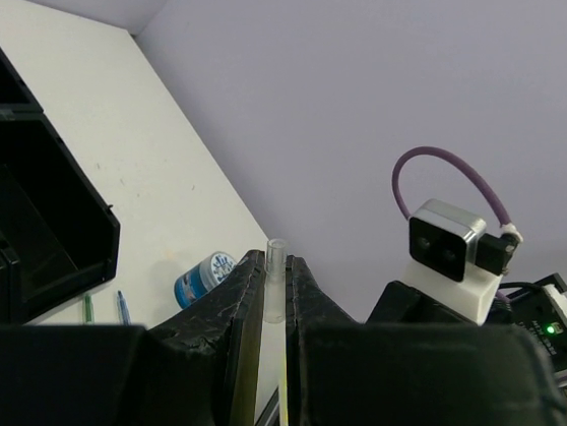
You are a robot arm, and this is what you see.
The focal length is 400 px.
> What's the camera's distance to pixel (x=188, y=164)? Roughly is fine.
72 cm
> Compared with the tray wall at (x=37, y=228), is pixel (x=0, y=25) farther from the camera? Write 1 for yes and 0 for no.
1
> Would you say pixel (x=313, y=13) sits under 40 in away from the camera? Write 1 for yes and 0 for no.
1
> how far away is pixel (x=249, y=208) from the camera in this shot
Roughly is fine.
85 cm
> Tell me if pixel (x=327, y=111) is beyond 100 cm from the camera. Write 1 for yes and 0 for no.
0
